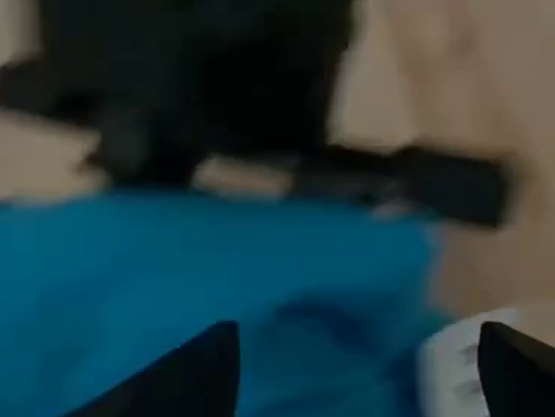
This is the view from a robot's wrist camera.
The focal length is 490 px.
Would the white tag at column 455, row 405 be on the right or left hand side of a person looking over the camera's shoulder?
right
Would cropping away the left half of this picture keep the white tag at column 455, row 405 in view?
yes
